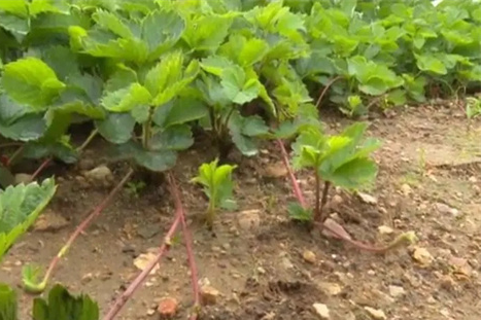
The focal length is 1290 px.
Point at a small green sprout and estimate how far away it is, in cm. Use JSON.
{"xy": [334, 164], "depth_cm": 122.6}
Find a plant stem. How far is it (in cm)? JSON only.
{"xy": [191, 257], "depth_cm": 116.9}
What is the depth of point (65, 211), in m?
1.276
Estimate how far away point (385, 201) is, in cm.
136.3
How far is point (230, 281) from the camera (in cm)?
117.5
